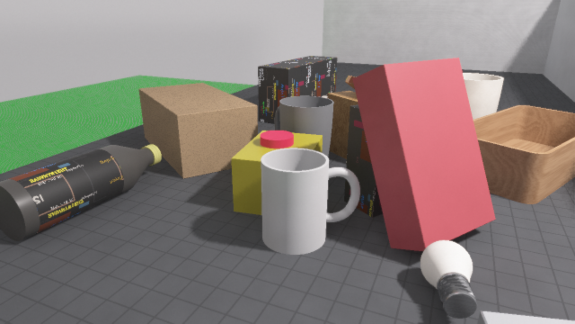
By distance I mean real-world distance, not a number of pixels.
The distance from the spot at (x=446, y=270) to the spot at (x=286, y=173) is 162 mm.
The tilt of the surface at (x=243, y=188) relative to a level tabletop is 90°.
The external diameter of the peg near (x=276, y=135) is 44 mm.
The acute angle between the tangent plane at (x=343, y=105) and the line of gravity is 0°.
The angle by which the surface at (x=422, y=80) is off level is 65°.
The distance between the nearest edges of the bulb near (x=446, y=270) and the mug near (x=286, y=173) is 88 mm.
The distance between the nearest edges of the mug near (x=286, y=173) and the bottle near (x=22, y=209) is 198 mm.
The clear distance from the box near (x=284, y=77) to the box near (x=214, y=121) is 123 mm.
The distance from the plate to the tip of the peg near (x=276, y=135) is 11 mm.
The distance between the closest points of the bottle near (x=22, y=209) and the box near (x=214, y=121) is 22 mm.
